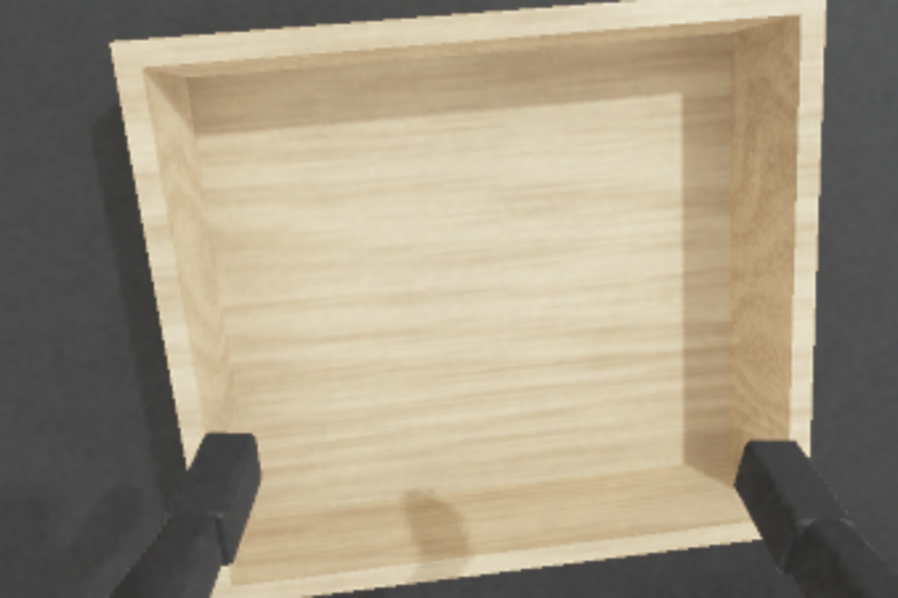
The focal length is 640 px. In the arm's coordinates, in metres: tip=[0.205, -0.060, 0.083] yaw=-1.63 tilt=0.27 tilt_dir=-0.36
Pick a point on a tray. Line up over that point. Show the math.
Tray: at (484, 275)
Where the gripper would land: (447, 301)
Gap right in the picture ≈ 0.013 m
Gap up in the picture ≈ 0.009 m
Picture right, in the arm's axes = (cos(yaw), sin(yaw)) = (cos(-1.63), sin(-1.63)) = (-0.059, -0.998)
Picture up, in the arm's axes = (-sin(yaw), cos(yaw)) = (0.998, -0.059)
Move = gap right × picture right + gap up × picture up = 0.013 × (-0.059, -0.998) + 0.009 × (0.998, -0.059) = (0.008, -0.014) m
Goal = tip + move = (0.205, -0.060) + (0.008, -0.014) = (0.213, -0.074) m
Distance to move = √(0.008² + (-0.014)²) = 0.016 m
Lined up before moving (within 0.02 m)? 0.016 < 0.02, so yes
